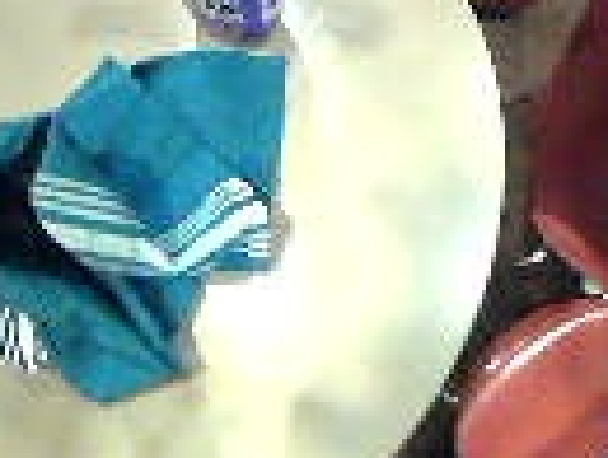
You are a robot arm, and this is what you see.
Distance of the spot at <339, 7> from the lens? Report lengths in mm. A rough figure will do.
294
Give a pixel on the teal cloth, and its distance along the optical axis in mm. If it isn't there, say 'absent'.
<109, 221>, 198 mm
How far away from the viewer does the spot at <170, 432> sit? Report lengths in mm. A rough figure will do.
248
Find the round white table. Give the pixel, then the depth in mm. If it isn't there, say 'absent'.
<381, 119>, 272 mm
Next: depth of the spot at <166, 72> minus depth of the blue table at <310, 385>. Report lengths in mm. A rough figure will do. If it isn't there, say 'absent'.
absent
